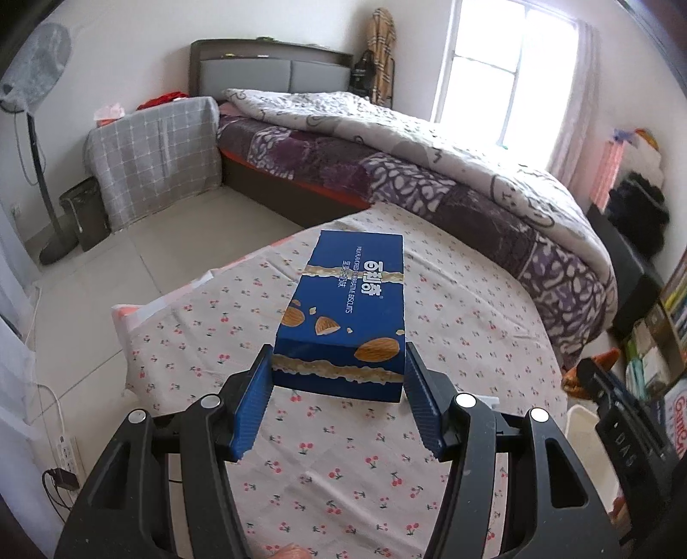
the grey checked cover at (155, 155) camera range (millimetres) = 899
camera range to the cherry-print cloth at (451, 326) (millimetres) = 399
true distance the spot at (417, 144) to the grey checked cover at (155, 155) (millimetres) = 1120
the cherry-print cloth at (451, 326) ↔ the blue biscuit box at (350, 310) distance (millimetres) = 336
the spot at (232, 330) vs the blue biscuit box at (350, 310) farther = spot at (232, 330)
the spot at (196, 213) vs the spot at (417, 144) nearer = spot at (417, 144)
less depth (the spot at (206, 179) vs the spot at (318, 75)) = spot at (206, 179)
